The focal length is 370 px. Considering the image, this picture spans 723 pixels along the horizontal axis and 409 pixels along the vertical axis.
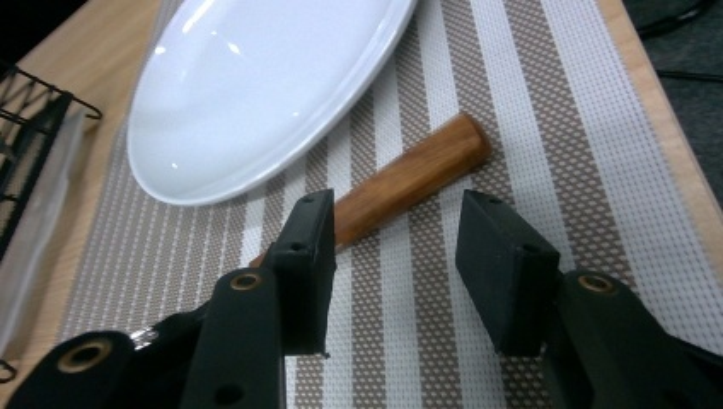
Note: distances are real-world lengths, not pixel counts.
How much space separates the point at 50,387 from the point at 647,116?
0.459 feet

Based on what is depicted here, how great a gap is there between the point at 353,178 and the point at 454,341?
0.232ft

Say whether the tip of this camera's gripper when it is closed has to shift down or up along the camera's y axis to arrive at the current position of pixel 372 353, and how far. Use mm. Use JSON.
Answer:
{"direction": "down", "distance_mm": 41}

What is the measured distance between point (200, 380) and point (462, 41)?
0.465 ft

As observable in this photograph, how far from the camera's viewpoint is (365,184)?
5.20 inches

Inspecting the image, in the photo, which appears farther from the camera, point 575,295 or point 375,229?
point 375,229

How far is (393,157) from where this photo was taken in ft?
0.462

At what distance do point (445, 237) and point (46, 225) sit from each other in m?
0.282

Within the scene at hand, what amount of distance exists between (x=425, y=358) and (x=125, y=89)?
0.329m

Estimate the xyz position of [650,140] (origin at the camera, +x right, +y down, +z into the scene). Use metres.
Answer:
(0.078, -0.017, 0.099)

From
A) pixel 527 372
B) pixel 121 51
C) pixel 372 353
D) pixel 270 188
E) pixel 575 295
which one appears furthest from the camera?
pixel 121 51

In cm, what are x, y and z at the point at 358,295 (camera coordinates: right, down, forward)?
(-0.1, 3.1, 12.7)

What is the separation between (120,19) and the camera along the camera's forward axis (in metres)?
0.395

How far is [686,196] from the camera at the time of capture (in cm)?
9.1

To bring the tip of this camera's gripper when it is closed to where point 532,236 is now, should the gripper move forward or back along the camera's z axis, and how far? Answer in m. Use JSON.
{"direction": "back", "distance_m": 0.040}

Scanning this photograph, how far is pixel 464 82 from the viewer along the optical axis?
0.136m

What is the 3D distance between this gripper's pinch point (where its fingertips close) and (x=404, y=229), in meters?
0.017

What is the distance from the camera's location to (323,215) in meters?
0.089

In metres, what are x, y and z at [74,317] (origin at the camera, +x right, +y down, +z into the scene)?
(-0.171, 0.068, 0.220)

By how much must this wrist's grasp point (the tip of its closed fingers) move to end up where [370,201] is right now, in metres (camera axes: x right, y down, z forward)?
(-0.005, -0.007, 0.016)

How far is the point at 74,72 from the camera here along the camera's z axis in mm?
412

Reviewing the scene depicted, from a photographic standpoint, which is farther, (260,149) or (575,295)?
(260,149)

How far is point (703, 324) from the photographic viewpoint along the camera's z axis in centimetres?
8.1

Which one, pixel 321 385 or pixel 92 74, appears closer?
pixel 321 385

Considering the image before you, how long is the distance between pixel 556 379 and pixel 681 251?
4.9cm

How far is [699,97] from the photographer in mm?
655

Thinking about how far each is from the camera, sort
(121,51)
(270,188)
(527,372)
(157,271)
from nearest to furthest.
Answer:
1. (527,372)
2. (270,188)
3. (157,271)
4. (121,51)
